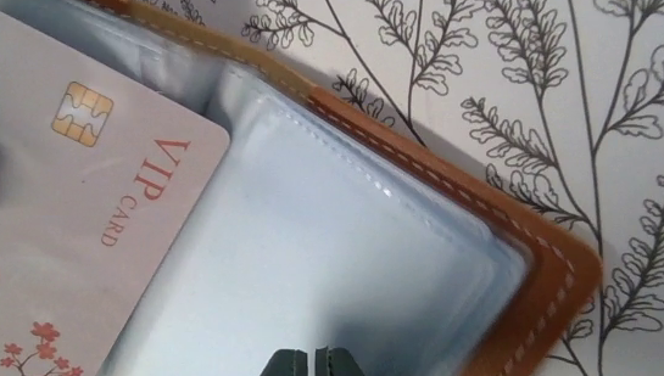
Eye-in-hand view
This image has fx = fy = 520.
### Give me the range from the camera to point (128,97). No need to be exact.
10 cm

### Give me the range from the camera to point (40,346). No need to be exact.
12 cm

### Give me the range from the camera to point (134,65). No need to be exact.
10 cm

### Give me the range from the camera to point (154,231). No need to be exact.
11 cm

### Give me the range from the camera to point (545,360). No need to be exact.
9 cm

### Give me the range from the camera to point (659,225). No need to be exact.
8 cm

